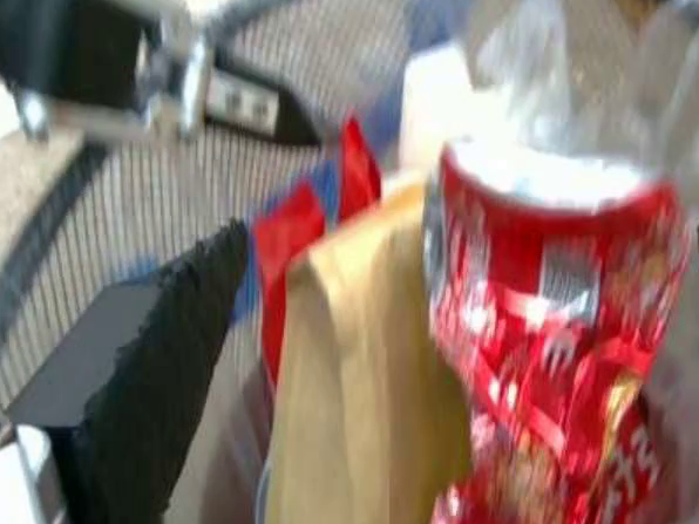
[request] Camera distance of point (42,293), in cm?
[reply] I'd estimate 20 centimeters.
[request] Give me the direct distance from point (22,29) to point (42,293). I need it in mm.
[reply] Somewhere around 63 millimeters.
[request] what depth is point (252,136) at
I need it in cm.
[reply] That's 24 centimeters.
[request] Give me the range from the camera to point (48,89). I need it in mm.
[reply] Maybe 177 millimeters.
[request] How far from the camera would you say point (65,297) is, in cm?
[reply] It's about 21 centimeters away.
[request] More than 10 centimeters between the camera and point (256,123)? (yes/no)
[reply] yes
